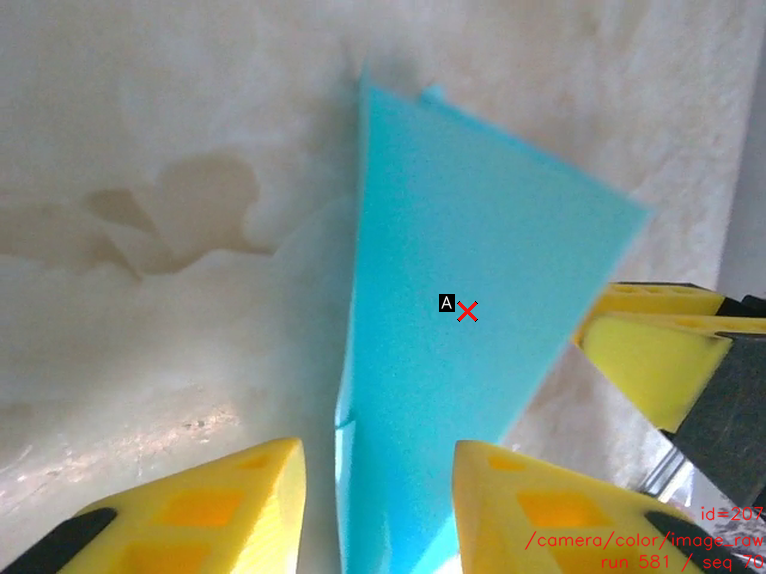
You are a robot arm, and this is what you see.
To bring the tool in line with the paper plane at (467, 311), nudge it right.
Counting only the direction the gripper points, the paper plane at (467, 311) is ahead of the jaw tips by 4.6 centimeters.
